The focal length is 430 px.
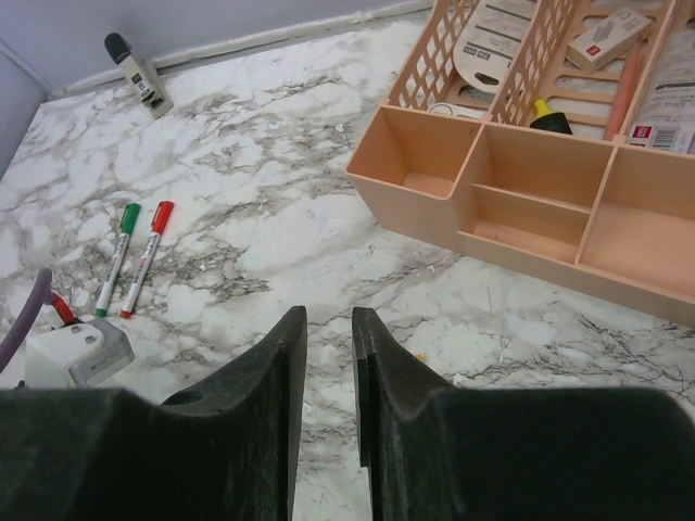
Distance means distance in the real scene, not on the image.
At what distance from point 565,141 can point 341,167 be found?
22.1 cm

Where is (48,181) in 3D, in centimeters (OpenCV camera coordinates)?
(-44.4, -11.9, 62.3)

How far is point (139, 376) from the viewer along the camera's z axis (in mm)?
420

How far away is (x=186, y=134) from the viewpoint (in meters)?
0.545

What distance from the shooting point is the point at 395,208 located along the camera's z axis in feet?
1.072

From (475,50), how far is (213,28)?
0.387m

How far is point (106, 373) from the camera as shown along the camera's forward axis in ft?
0.964

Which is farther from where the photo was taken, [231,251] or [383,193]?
[231,251]

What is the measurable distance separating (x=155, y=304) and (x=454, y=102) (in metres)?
0.365

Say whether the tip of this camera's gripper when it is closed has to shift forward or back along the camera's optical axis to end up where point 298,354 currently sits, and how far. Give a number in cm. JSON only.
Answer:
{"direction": "back", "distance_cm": 3.4}

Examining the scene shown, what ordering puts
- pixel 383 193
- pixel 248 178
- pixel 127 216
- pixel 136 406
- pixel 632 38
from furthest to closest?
pixel 127 216 > pixel 248 178 > pixel 632 38 > pixel 383 193 > pixel 136 406

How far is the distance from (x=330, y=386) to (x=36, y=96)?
0.781 meters

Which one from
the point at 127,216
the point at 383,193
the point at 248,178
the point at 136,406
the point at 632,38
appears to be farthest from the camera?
the point at 127,216

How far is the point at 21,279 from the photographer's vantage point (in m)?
0.554

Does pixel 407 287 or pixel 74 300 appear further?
pixel 74 300

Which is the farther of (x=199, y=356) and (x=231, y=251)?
(x=231, y=251)

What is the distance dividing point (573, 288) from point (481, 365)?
86 mm

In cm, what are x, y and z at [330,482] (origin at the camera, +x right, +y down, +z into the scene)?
(-1.4, 16.4, 31.6)

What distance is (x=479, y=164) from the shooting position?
0.982ft

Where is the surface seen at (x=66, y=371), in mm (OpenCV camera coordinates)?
(-182, 70, 272)

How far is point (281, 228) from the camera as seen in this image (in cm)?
42.7

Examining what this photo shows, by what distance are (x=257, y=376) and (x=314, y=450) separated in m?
0.274

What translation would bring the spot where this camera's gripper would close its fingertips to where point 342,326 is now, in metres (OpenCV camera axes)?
(0.001, 0.036, 0.213)

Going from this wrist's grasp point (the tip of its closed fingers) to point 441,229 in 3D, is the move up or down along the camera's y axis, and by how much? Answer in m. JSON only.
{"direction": "up", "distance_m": 0.043}

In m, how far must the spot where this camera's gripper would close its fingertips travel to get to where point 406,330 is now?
0.201

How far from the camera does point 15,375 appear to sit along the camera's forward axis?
485 millimetres

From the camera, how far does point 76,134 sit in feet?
2.120
